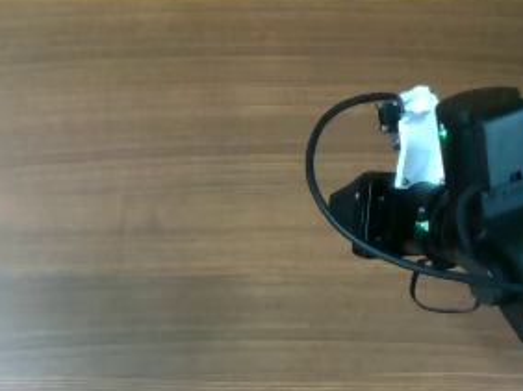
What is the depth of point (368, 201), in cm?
65.8
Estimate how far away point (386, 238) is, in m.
0.676
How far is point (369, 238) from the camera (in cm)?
66.6
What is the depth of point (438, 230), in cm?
63.1
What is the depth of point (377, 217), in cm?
66.5
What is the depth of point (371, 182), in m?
0.654
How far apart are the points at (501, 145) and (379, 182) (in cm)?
12.3
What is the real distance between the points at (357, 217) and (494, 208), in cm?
20.1
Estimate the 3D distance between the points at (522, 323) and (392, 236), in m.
0.159
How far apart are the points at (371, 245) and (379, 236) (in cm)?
1.0
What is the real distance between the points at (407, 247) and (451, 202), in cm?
5.7
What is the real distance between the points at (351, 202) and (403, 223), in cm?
10.9
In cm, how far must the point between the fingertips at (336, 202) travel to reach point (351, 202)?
1.4
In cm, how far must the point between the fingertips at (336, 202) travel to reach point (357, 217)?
2.5
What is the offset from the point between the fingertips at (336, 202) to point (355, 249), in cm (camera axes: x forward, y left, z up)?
-9.0, -0.6, -5.0
